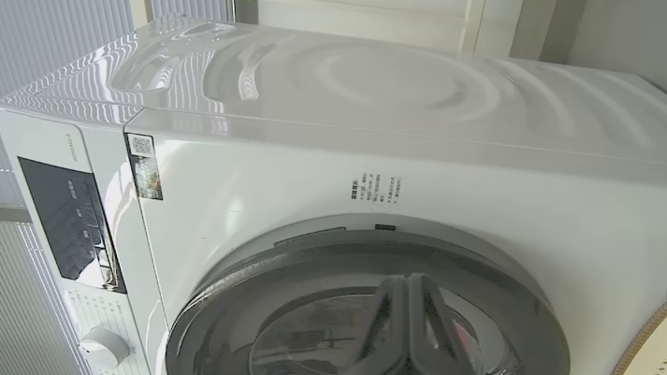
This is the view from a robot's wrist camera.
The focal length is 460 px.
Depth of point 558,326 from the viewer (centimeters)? Around 44.8 cm.
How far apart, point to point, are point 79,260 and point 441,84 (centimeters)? About 48.3 cm apart.
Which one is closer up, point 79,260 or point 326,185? Closer: point 326,185
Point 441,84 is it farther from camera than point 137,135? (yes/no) yes
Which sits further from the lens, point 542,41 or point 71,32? Point 71,32 is further away.
